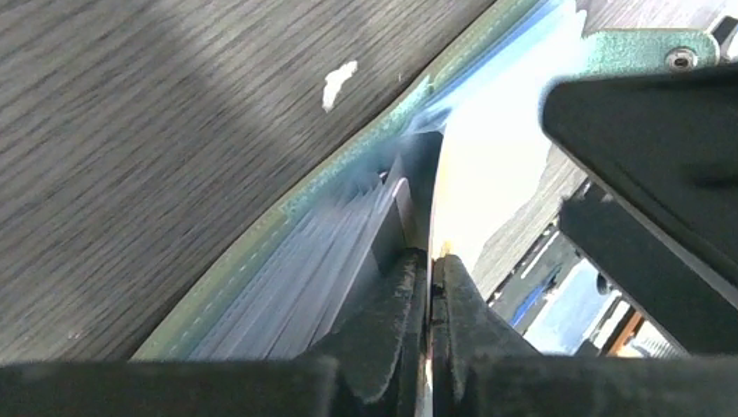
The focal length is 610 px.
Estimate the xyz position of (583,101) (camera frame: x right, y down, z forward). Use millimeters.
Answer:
(46, -23, 124)

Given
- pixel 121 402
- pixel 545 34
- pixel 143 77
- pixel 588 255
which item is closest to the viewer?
pixel 121 402

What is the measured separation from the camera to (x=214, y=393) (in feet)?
0.11

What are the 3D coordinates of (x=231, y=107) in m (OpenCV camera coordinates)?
(-0.021, -0.016, 0.097)

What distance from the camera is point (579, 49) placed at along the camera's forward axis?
0.18 m

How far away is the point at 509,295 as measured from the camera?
323mm

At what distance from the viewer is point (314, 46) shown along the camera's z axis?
10.3 centimetres

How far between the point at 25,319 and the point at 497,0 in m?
0.11

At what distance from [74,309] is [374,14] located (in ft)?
0.23

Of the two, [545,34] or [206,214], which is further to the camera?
[545,34]

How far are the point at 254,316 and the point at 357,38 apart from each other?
6.3 centimetres

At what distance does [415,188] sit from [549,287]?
238 mm

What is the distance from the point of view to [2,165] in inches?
2.95

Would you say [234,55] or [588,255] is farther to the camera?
[588,255]

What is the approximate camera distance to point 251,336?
0.14m

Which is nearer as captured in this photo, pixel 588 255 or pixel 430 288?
pixel 430 288

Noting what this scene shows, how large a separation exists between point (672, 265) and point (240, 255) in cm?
14.6

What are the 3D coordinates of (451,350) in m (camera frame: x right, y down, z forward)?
(0.011, 0.018, 0.079)

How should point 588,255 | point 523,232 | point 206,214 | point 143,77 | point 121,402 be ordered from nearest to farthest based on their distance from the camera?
point 121,402 → point 143,77 → point 206,214 → point 588,255 → point 523,232

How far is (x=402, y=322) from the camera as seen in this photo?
0.09 m

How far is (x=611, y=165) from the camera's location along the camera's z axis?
0.385ft

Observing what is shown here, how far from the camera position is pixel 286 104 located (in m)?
0.11

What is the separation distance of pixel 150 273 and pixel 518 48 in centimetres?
10.7
